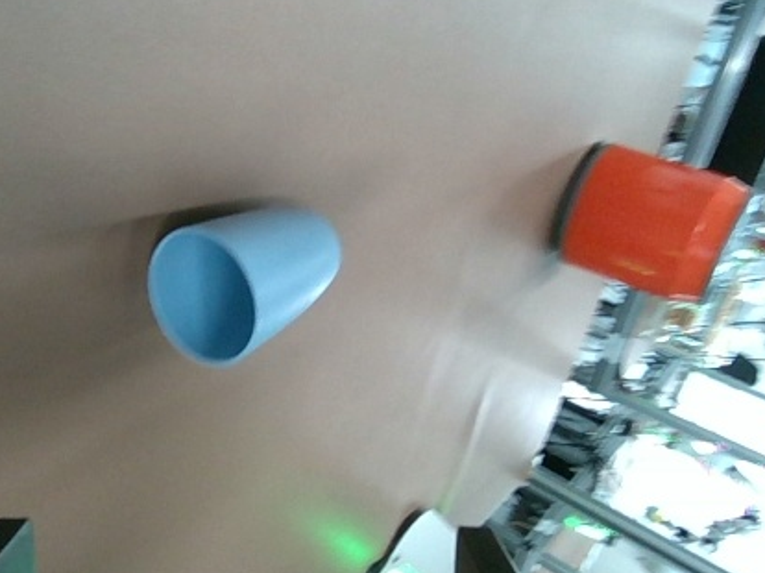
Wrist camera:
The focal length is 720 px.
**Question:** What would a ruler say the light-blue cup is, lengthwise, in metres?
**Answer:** Somewhere around 0.117 meters.

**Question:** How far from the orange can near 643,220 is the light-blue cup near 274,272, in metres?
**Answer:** Roughly 0.695 meters.

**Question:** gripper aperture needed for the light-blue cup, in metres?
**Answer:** I'd put it at 0.073 meters.

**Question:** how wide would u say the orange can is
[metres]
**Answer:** 0.199 meters

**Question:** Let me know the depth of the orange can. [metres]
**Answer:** Depth: 0.903 meters.

